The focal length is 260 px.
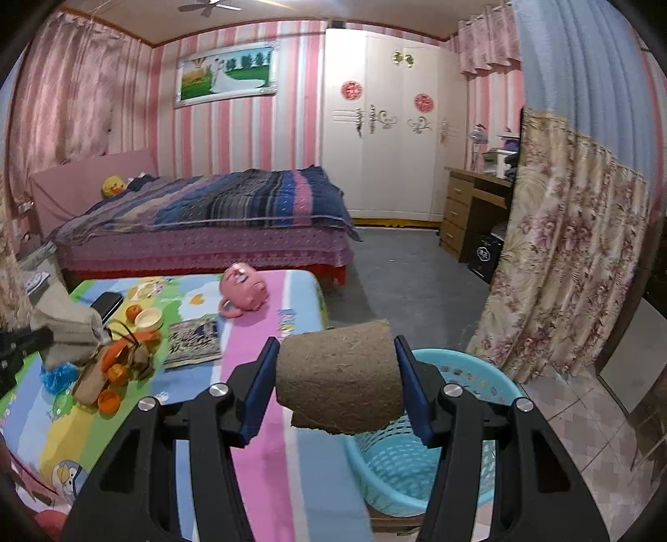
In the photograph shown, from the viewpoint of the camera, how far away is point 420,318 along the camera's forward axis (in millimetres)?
1285

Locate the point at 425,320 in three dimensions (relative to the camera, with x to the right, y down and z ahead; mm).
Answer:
(470, 242, 1264)

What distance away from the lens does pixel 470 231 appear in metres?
1.805

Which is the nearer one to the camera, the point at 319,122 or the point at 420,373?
the point at 420,373

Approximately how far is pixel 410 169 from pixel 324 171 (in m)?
0.893

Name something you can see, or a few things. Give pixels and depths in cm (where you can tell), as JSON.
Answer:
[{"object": "magazine", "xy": [193, 338], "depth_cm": 36.5}, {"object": "flowered curtain", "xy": [562, 271]}, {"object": "light blue mesh wastebasket", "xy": [471, 375]}]

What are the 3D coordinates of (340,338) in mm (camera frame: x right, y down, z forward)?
(3, 30, 116)

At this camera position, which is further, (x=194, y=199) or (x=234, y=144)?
(x=234, y=144)

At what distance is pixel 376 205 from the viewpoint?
2.576 m

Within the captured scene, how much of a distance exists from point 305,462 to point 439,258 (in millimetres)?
2001

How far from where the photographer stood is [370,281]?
162.2 centimetres

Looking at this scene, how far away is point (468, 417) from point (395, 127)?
8.841 feet

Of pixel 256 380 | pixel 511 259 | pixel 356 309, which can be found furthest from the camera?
pixel 356 309

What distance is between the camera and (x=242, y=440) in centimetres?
6.1

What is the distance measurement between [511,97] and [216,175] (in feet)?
10.167

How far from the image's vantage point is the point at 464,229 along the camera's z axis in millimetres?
1816

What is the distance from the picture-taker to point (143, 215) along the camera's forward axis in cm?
109.9

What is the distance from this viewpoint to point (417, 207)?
102.94 inches
